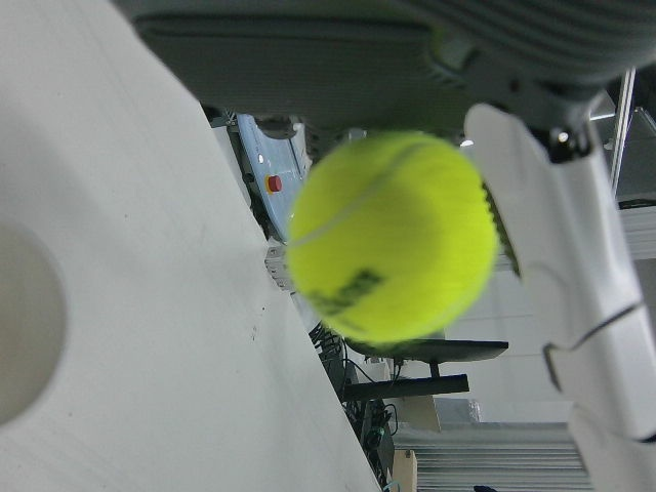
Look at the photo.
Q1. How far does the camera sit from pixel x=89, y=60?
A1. 393 millimetres from the camera.

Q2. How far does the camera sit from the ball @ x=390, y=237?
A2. 184 millimetres from the camera.

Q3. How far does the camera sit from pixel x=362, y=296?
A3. 194 millimetres from the camera.

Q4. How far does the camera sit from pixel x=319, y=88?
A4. 104 millimetres from the camera.

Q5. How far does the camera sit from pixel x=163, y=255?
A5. 462 millimetres from the camera.

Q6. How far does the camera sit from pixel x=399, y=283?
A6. 188 millimetres from the camera.

